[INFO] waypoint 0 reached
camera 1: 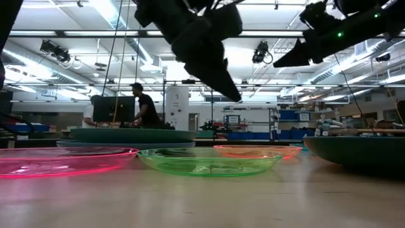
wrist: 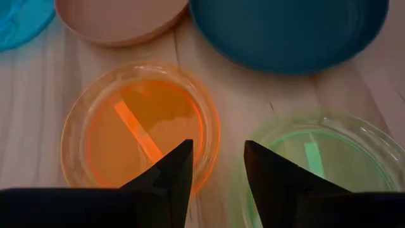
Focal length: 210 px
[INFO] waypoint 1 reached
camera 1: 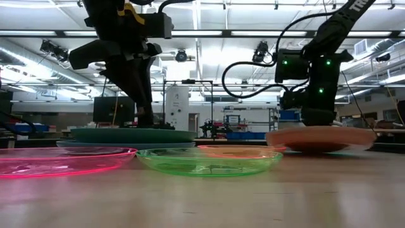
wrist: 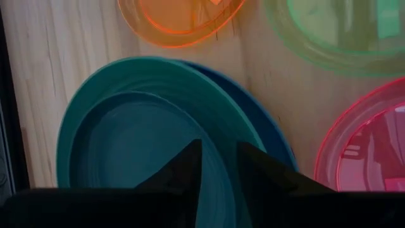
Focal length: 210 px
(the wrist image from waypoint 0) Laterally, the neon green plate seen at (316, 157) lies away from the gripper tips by ninety-one millimetres right.
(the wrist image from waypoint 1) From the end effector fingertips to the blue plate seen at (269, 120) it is seventy-two millimetres.
